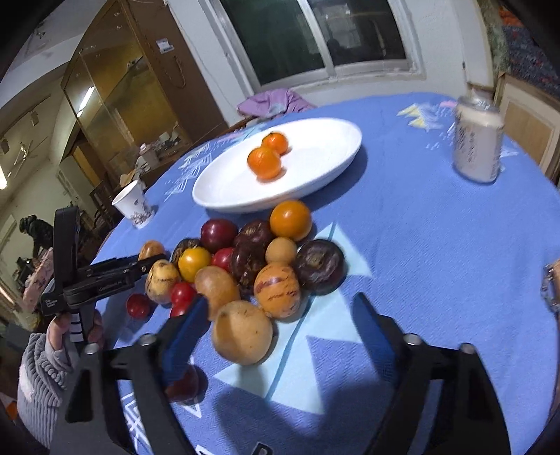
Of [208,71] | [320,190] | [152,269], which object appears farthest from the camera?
[208,71]

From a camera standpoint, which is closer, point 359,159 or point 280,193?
point 280,193

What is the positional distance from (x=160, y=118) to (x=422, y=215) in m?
1.46

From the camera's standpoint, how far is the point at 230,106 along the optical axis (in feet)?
4.25

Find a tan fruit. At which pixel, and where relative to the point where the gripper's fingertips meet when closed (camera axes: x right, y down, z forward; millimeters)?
(242, 332), offset (-26, 22, -5)

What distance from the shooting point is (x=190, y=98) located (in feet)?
3.46

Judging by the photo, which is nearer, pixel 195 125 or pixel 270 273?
pixel 270 273

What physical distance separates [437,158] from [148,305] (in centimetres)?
40.1

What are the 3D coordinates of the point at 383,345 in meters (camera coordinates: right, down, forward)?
(0.040, 0.042, 0.070)

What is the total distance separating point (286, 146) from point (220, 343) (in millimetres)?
305

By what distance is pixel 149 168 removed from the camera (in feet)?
3.95

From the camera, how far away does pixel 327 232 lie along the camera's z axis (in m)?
0.20

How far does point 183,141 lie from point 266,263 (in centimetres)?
136.8

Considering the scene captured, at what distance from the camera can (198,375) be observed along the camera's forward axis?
0.14m

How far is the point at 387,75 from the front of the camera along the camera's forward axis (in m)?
0.89

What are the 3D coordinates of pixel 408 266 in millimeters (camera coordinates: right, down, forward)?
(98, 21, 145)

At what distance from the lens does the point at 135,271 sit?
0.20 m

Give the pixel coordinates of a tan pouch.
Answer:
(552,280)

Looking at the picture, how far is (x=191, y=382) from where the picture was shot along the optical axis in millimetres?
121
